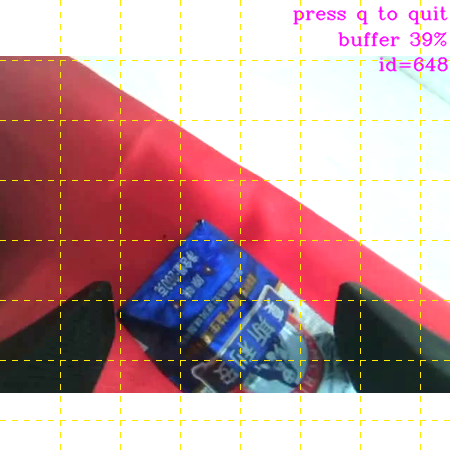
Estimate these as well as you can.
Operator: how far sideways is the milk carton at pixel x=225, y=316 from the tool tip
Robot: 0.1 cm to the left
